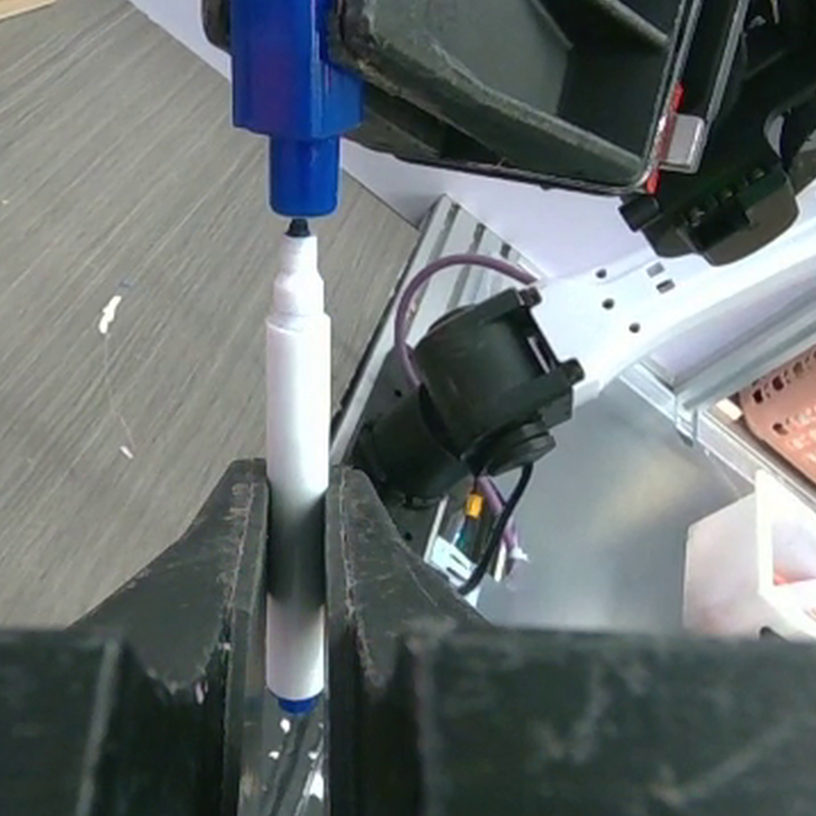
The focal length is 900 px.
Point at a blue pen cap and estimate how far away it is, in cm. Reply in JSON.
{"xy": [297, 99], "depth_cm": 10.3}
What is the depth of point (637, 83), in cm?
14.9
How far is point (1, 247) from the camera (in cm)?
51.3
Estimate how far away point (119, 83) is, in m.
0.646
